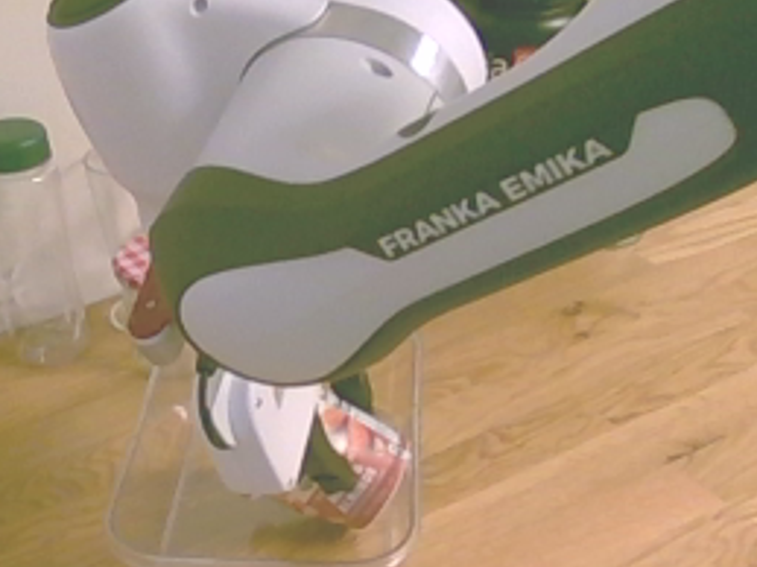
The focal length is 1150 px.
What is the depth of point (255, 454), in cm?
57.2
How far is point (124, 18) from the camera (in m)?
0.446
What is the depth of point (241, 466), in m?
0.583
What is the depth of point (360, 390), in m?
0.723
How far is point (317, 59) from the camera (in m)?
0.432
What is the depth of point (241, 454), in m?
0.575
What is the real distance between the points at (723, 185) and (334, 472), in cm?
39.3
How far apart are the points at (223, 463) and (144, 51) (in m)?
0.215
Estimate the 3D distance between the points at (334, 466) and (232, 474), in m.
0.112
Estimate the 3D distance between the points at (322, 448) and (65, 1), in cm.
29.5
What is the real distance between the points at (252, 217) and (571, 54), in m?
0.118
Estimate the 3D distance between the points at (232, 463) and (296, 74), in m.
0.217
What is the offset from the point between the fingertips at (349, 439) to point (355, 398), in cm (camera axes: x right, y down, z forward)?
0.4, -2.6, 0.6
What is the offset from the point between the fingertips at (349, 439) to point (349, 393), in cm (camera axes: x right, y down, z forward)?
0.0, -3.0, 0.2
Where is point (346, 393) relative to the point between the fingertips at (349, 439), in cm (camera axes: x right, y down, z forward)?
-0.2, -3.0, 0.3
